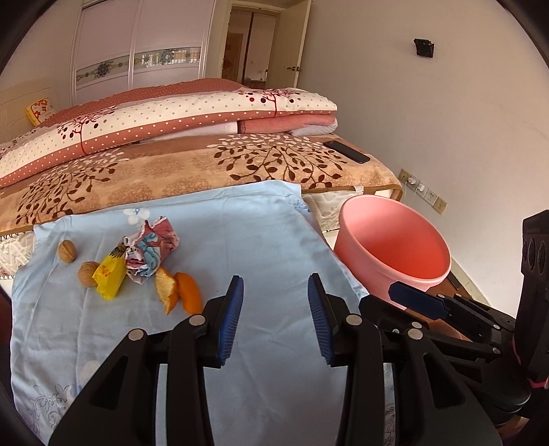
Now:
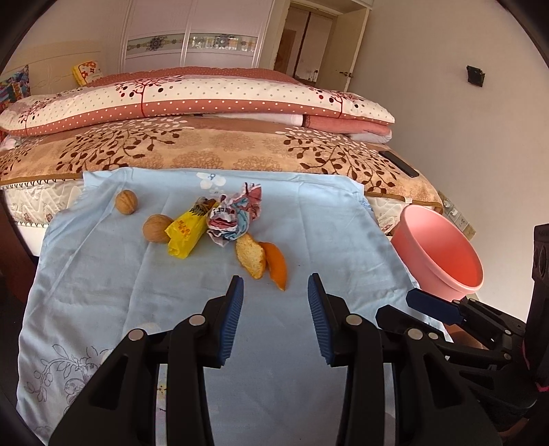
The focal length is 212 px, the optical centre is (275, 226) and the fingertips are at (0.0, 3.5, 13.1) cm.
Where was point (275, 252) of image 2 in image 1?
[187, 283]
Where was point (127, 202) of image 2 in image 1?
[66, 253]
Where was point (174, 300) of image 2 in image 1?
[107, 339]
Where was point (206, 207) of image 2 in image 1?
[124, 247]
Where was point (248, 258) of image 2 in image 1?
[167, 291]
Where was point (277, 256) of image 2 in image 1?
[189, 286]
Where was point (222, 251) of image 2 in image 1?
[143, 287]
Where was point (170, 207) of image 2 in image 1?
[102, 250]
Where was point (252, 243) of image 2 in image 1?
[167, 276]
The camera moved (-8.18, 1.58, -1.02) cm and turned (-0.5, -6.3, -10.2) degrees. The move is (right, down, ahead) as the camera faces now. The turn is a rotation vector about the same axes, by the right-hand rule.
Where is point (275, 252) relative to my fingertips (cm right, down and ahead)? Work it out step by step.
Match in image 1: (187, 283)
Lens distortion: too large to triangulate
Depth ~ 23.2 cm
Right of the camera = (x - centre x) * depth / focal length = (275 - 275) * 23.2 / 212 = 0.0 cm
Down from the camera = (y - centre y) * depth / focal length = (252 - 226) * 23.2 / 212 = 2.8 cm
From the fingertips = (right, down, depth) - fingertips = (0.0, 2.8, 23.2) - (0.0, 3.5, 13.1) = (0.0, -0.7, 10.1) cm
Would the fingertips close on that exact spot? no
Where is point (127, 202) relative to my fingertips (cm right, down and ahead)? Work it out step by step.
Match in image 1: (66, 253)
Lens distortion: too large to triangulate
Depth ~ 23.0 cm
Right of the camera ~ -19.7 cm
Down from the camera ~ -3.1 cm
From the fingertips = (right, down, depth) - fingertips = (-19.7, -3.1, 23.0) - (0.0, 3.5, 13.1) = (-19.7, -6.6, 9.9) cm
Would the fingertips close on that exact spot? no
